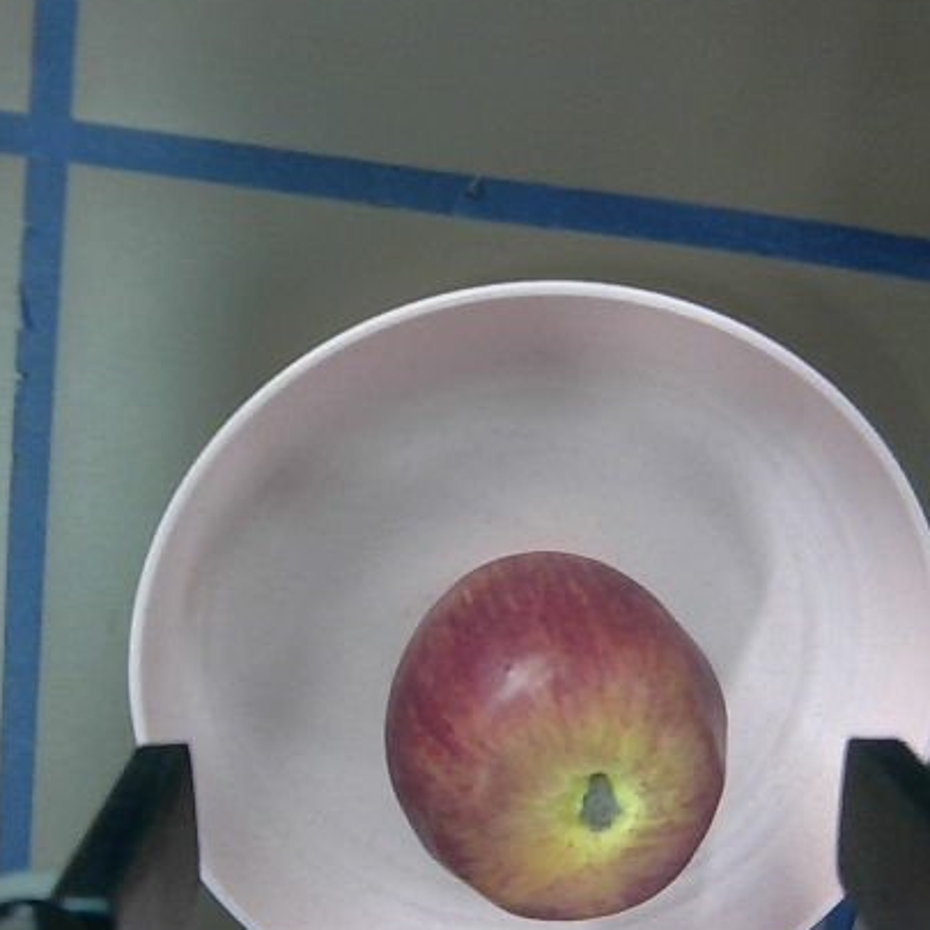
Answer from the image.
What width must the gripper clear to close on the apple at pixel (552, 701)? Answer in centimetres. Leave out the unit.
7.5
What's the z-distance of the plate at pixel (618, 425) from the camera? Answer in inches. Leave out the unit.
10.3
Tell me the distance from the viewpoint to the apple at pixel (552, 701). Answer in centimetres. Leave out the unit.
21.1
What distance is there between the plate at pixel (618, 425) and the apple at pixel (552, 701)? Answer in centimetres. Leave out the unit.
8.0
